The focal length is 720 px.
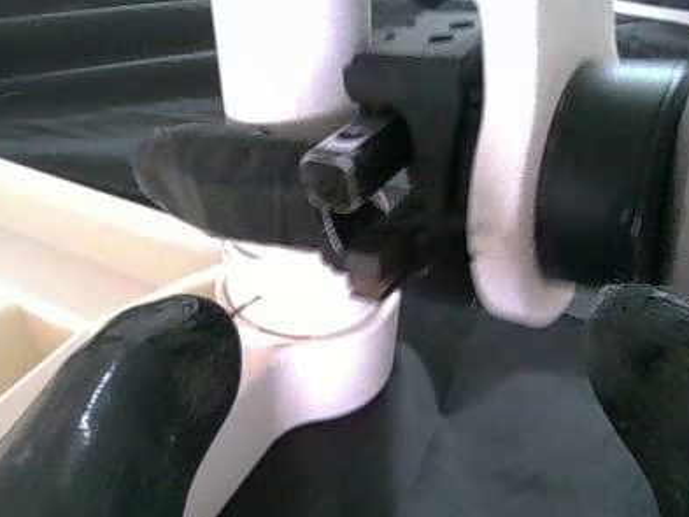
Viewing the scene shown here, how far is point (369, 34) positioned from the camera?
0.142m

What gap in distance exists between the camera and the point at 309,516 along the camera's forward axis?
19.3 centimetres

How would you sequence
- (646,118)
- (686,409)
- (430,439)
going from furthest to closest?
(430,439) > (646,118) > (686,409)

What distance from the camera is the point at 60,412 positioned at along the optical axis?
6.6 centimetres

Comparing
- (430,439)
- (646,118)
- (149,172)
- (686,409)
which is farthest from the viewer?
(430,439)

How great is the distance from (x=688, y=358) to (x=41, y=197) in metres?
0.217

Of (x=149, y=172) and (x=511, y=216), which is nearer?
(x=511, y=216)

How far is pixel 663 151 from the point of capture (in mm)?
109

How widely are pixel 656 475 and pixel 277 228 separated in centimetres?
8.4

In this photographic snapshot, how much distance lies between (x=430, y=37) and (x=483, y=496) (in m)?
0.127

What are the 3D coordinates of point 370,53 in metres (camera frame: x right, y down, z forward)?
(0.005, -0.038, 0.134)

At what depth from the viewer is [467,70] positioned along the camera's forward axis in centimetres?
11.9

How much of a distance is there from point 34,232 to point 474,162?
0.184 metres

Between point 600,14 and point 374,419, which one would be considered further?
point 374,419

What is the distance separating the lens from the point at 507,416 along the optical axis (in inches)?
8.60

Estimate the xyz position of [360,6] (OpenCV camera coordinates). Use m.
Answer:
(0.003, -0.048, 0.137)

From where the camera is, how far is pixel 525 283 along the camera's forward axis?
12.9 centimetres

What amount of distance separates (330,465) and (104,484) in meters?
0.151

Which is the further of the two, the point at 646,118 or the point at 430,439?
the point at 430,439

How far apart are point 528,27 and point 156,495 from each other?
0.280ft

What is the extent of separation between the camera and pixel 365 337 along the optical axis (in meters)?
0.197

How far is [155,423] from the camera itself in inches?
2.86

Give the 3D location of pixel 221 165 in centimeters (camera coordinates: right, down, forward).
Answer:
(-2.5, -1.9, 14.7)
